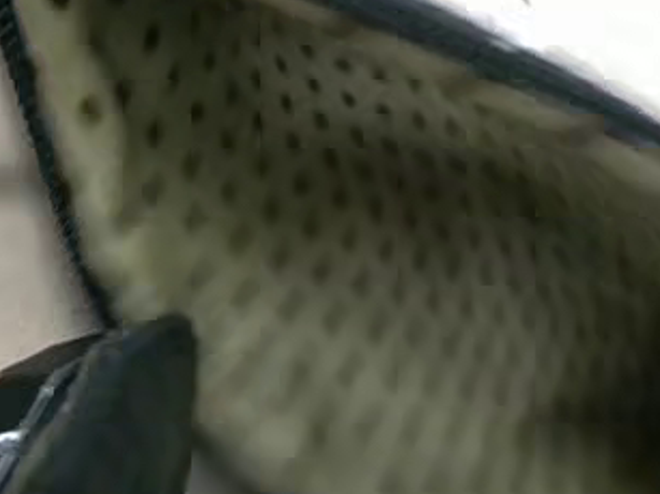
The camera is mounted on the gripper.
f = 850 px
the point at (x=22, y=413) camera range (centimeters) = 7.0
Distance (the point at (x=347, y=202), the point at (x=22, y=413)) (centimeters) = 7.5
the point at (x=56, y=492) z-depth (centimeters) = 6.2
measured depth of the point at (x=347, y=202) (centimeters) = 13.7
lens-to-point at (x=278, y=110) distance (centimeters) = 13.3
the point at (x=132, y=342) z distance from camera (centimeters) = 8.5
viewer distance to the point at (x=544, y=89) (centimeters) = 8.3
